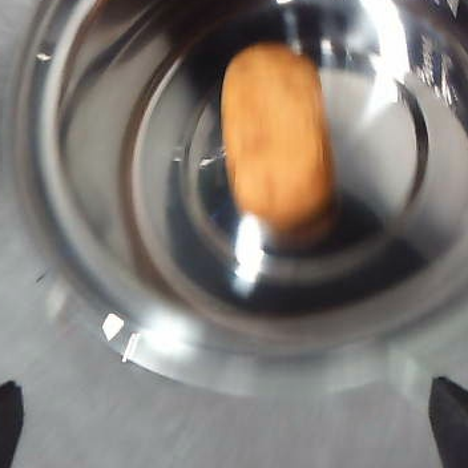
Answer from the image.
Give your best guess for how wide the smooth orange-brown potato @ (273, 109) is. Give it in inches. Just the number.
1.8

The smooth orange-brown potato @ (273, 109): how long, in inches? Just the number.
3.7

